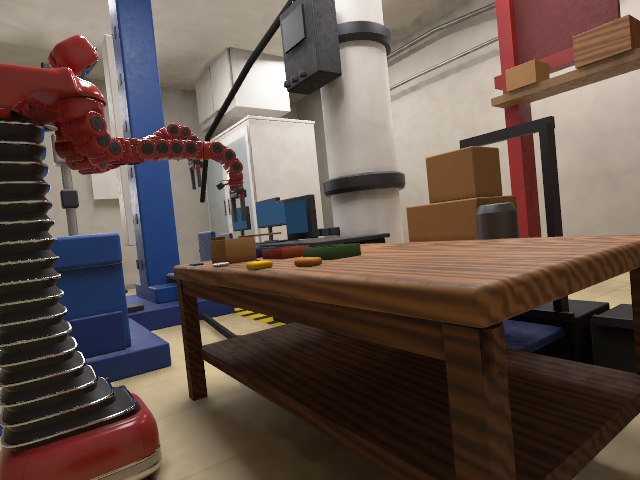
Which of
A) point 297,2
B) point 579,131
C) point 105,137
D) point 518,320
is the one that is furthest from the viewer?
point 579,131

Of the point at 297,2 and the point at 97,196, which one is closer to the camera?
the point at 297,2

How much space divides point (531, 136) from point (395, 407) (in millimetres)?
4171

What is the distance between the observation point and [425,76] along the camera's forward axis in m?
7.566

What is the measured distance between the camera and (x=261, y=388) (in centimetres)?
167.3

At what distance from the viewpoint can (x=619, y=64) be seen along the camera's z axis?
3379 millimetres

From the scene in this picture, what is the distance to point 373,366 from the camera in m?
1.719

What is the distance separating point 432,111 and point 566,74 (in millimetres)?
3911

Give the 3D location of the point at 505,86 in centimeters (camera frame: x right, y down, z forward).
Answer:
(203.8, -168.7, 443.2)

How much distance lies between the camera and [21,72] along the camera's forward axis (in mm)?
1297

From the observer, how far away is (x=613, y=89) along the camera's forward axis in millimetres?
5214

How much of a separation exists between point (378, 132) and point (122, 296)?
2606mm

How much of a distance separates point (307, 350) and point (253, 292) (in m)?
0.671

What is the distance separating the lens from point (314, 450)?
5.335 ft

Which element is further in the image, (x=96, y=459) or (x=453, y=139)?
(x=453, y=139)

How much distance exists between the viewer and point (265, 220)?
5250 mm

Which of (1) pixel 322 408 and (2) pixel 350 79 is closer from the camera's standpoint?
(1) pixel 322 408

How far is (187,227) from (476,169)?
8265 mm

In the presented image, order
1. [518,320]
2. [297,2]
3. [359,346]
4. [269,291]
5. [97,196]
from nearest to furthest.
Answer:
[269,291], [359,346], [518,320], [297,2], [97,196]

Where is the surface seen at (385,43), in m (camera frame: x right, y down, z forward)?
(0.634, -1.902, 3.904)

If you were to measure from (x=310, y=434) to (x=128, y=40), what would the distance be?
484.9 centimetres

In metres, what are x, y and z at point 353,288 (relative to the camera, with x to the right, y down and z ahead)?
(0.083, 0.120, 0.994)

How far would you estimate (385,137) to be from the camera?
12.726 feet
